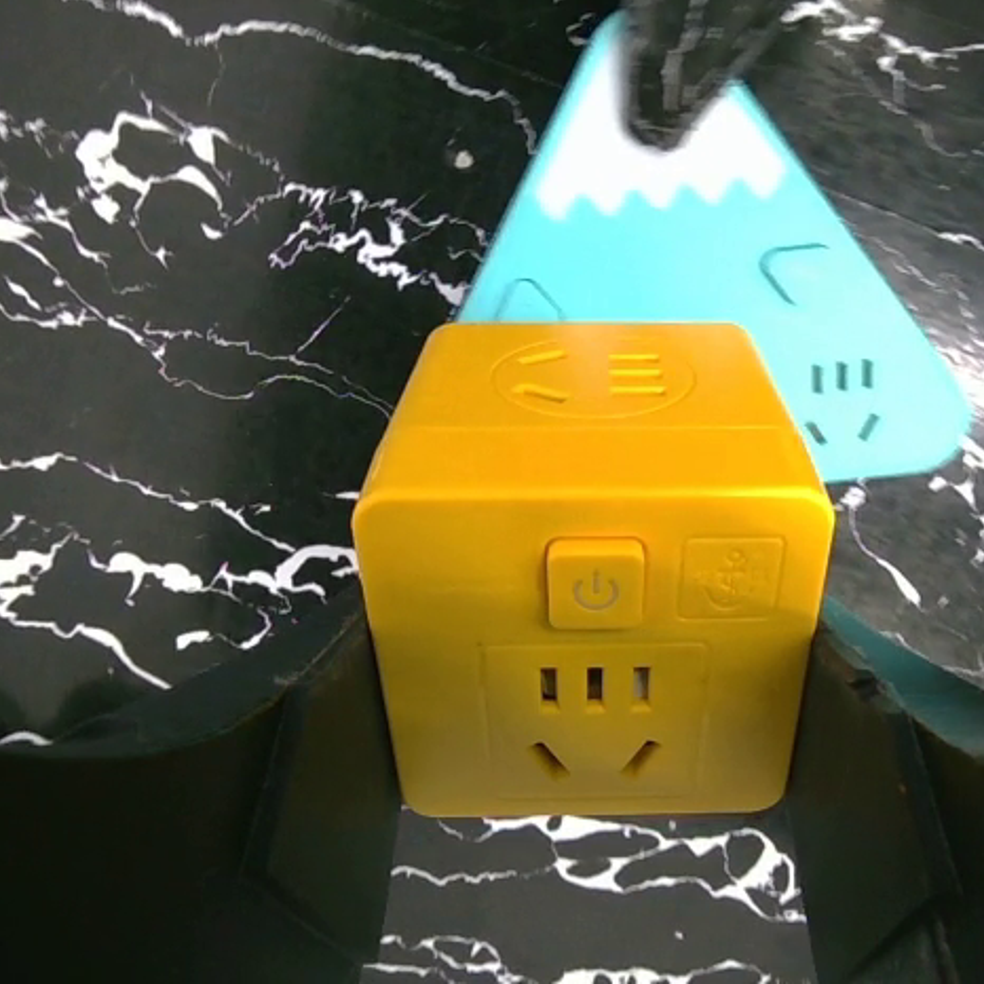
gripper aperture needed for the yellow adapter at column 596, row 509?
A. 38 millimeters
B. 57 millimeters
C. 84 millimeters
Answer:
B
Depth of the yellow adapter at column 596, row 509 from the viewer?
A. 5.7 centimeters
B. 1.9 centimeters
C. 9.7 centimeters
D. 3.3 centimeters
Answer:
C
